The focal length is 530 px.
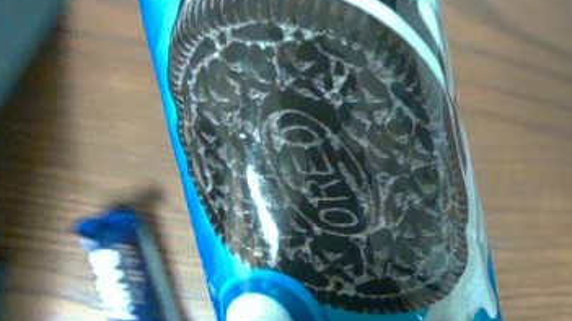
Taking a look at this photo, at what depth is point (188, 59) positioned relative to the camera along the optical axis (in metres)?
0.078

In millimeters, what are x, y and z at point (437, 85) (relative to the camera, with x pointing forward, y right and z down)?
(76, 22, -11)

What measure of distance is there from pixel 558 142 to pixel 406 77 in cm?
26.3

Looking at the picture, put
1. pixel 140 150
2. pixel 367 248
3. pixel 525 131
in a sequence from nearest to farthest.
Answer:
pixel 367 248 < pixel 525 131 < pixel 140 150

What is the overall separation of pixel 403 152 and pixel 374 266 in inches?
0.64

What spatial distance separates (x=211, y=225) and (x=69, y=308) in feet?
0.951

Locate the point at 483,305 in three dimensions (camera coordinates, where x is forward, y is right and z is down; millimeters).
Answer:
(74, 29, 21)

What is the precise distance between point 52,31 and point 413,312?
34.1 cm

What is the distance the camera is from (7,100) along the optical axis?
1.162ft

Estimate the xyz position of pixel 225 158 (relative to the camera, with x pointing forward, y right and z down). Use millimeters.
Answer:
(76, -8, 0)

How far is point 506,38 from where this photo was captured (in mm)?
307

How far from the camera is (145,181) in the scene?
13.09 inches

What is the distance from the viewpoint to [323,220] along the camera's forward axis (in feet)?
0.230

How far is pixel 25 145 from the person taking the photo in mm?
348

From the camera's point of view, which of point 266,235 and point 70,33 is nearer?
point 266,235

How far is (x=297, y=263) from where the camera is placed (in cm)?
7.0

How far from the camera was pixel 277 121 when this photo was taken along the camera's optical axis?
0.237 ft

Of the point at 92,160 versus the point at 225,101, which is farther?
the point at 92,160

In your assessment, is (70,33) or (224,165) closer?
(224,165)

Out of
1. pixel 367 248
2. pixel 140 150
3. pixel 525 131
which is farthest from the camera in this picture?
pixel 140 150

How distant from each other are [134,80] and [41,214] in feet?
0.322

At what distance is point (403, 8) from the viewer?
0.243 ft
